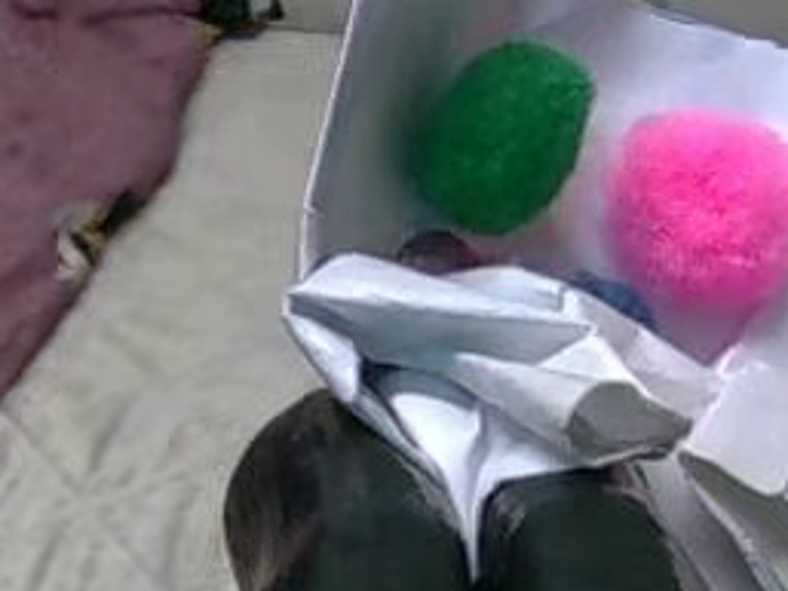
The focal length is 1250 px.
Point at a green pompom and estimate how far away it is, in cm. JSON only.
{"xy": [501, 130], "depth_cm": 11.6}
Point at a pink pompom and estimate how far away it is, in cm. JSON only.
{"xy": [709, 209], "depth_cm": 12.1}
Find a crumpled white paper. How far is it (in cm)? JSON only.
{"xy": [752, 338], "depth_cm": 12.3}
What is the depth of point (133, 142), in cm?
101.8
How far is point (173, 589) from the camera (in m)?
0.647
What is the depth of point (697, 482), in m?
0.090
